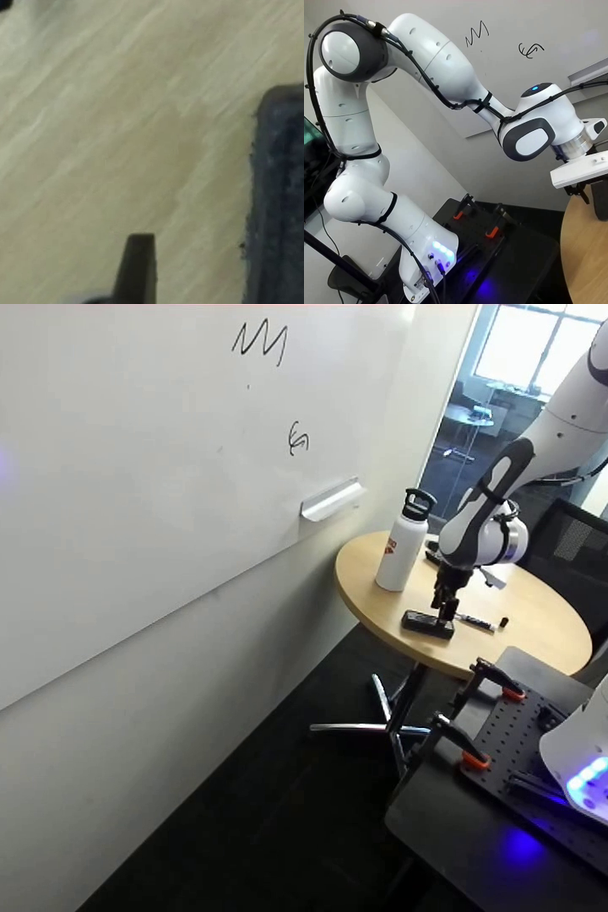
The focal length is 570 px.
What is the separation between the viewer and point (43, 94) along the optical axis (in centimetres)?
18.1

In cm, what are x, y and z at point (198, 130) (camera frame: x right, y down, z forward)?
(1.5, -0.7, 17.9)

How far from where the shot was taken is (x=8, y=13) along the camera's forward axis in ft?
0.579

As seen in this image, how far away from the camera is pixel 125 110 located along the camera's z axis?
0.179 m

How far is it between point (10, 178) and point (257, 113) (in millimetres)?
81

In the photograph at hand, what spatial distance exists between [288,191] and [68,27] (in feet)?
0.265

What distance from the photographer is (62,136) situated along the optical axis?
0.183m

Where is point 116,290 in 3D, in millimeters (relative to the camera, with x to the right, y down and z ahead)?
(-8, 31, 126)

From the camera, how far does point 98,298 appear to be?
0.384 feet

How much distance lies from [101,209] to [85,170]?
14mm

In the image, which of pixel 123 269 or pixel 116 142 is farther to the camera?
pixel 116 142

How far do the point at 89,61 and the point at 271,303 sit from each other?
91 mm

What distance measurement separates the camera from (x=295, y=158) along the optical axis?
15.1 centimetres

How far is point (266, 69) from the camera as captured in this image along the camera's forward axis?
173 millimetres

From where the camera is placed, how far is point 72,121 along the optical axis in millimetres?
182

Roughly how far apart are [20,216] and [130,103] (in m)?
0.052

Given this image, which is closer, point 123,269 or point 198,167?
point 123,269

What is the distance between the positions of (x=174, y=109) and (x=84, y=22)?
0.121ft

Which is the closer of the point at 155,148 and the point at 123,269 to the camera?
the point at 123,269

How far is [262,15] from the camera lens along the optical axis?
0.558 feet

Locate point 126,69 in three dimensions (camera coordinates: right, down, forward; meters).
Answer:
(-0.007, -0.025, 0.177)
